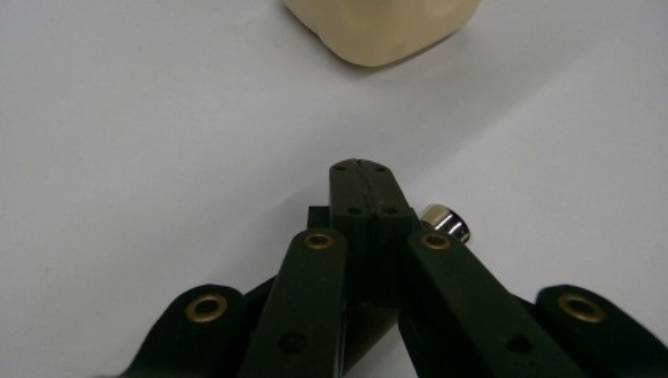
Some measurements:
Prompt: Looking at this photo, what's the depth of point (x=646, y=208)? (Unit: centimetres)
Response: 13

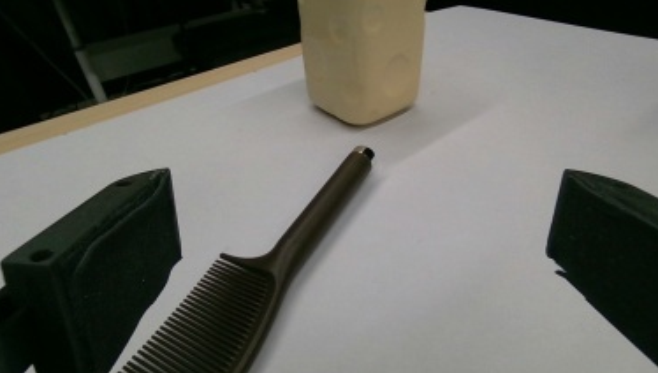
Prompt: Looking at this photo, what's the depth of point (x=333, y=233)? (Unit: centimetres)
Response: 22

